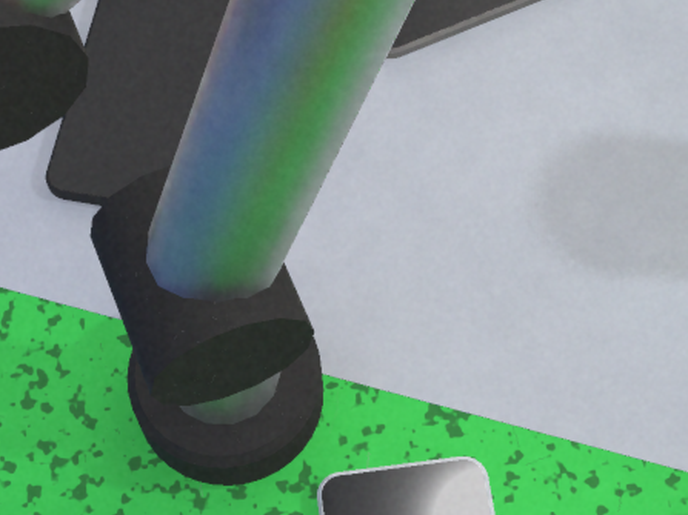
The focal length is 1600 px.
[request] Need depth of the spot at pixel column 111, row 183 from the camera. (Unit: cm)
[reply] 75.9cm.
[request] In terms of depth, which comes first from the camera: the spot at pixel column 645, row 514 or the spot at pixel column 170, row 382?
[reply] The spot at pixel column 170, row 382.
[request] Given the spot at pixel column 256, row 283 and the spot at pixel column 168, row 455, return the one farther from the camera.
[reply] The spot at pixel column 168, row 455.
[request] How far apart are the spot at pixel column 111, row 183 and the spot at pixel column 517, row 56 in real space, point to point (cm)?
[reply] 20.9cm.
